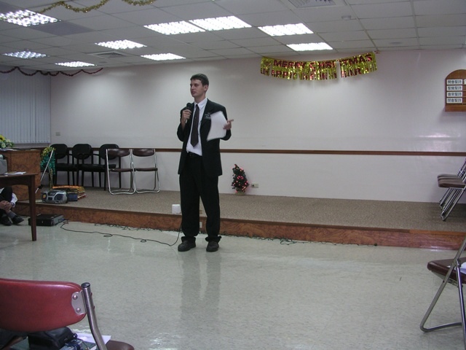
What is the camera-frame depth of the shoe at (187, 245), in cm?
512.2
